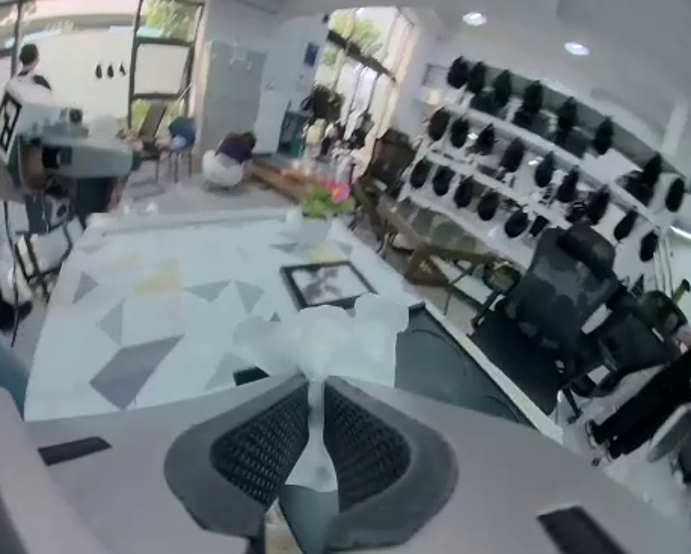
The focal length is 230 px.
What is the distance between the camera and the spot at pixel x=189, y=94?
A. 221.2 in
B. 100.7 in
B
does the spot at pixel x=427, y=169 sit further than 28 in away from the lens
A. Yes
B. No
A
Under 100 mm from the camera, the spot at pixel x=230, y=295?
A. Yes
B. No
B
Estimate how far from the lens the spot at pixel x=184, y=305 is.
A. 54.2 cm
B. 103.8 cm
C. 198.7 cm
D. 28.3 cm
D
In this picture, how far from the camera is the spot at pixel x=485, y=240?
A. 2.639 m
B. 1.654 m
B
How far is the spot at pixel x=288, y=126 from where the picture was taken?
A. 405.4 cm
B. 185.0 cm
A
